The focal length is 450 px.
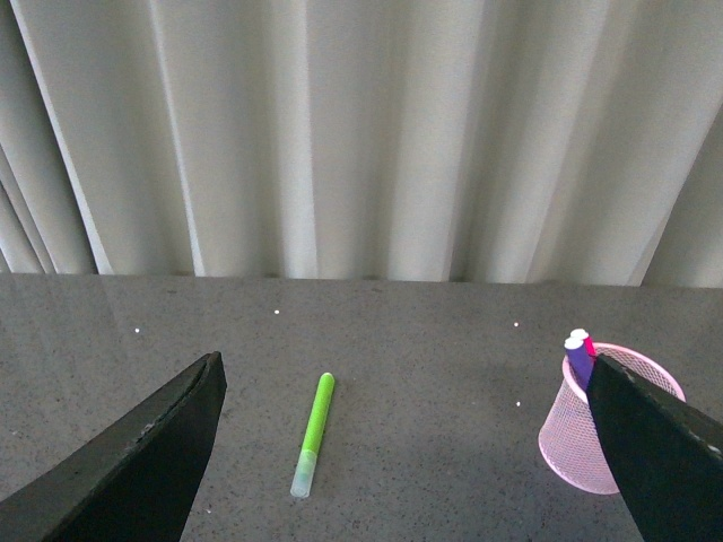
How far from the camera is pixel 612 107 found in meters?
0.565

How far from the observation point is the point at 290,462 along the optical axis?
40.1 centimetres

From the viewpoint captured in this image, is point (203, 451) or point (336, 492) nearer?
point (203, 451)

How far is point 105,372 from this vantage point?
0.488 metres

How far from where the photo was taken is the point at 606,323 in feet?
1.961

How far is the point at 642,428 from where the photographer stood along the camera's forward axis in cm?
8.3

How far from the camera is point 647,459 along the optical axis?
0.268ft

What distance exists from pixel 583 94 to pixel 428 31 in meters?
0.193

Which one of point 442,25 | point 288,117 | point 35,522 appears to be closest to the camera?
point 35,522

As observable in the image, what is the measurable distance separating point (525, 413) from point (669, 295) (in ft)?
1.225

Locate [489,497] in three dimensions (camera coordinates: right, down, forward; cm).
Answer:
(10.9, 18.7, 38.1)

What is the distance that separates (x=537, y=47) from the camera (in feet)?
1.683

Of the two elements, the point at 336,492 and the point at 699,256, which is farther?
the point at 699,256

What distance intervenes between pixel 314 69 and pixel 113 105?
9.93 inches

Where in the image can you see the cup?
(581, 434)

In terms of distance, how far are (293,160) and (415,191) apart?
0.161 metres

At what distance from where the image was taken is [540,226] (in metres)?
0.616

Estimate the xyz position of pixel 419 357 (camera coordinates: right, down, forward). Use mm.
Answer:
(68, 93, 527)
